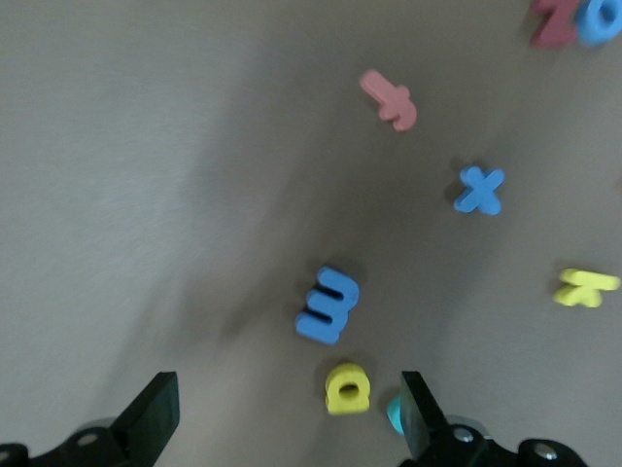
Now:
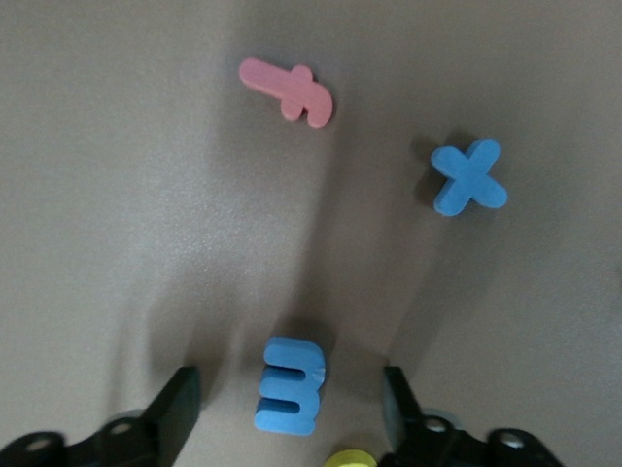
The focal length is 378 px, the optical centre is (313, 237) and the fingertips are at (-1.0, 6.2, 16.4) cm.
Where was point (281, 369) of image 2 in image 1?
[326, 291]
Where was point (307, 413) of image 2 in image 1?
[336, 327]
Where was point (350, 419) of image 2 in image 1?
[360, 341]
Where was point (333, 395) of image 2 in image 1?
[354, 319]
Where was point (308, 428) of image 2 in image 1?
[334, 338]
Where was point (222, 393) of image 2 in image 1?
[273, 303]
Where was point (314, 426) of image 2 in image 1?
[338, 337]
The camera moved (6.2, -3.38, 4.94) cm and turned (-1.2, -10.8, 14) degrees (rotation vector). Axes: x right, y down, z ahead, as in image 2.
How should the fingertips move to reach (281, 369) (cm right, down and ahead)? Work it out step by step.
Match in image 1: (326, 291)
Lens distortion: small
With the camera's turn undone = (326, 291) rotated by (1.2, 10.8, -14) degrees = (410, 271)
Parallax in x = 410 − 281 = 129 px
Pixels from centre = 410 − 313 = 97 px
Depth = (focal length × move right − pixels from centre × move ahead) ÷ parallax = (378 × 6.2 − 97 × 4.94) ÷ 129 = (2343.6 − 479.18) ÷ 129 = 1864.42 ÷ 129 = 14.5 cm
Right of the camera = (x − centre x) × depth ÷ focal length = (281 − 313) × 14.5 ÷ 378 = -1.2 cm
Down from the camera = (y − centre y) × depth ÷ focal length = (369 − 237) × 14.5 ÷ 378 = 5.1 cm
From the fingertips = (right, down, depth) − fingertips = (-1.2, 5.1, 14.5) − (-1.0, 6.2, 16.4) = (-0.2, -1.1, -1.9) cm
Between the fingers? maybe
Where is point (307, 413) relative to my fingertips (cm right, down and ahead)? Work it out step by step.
Match in image 1: (336, 327)
Lens distortion: small
With the camera's turn undone = (336, 327) rotated by (1.2, 10.8, -14) degrees = (429, 304)
Parallax in x = 429 − 307 = 122 px
Pixels from centre = 429 − 313 = 116 px
Depth = (focal length × move right − pixels from centre × move ahead) ÷ parallax = (378 × 6.2 − 116 × 4.94) ÷ 122 = (2343.6 − 573.04) ÷ 122 = 1770.56 ÷ 122 = 14.5 cm
Right of the camera = (x − centre x) × depth ÷ focal length = (307 − 313) × 14.5 ÷ 378 = -0.2 cm
Down from the camera = (y − centre y) × depth ÷ focal length = (413 − 237) × 14.5 ÷ 378 = 6.8 cm
From the fingertips = (right, down, depth) − fingertips = (-0.2, 6.8, 14.5) − (-1.0, 6.2, 16.4) = (0.8, 0.6, -1.9) cm
Between the fingers? yes
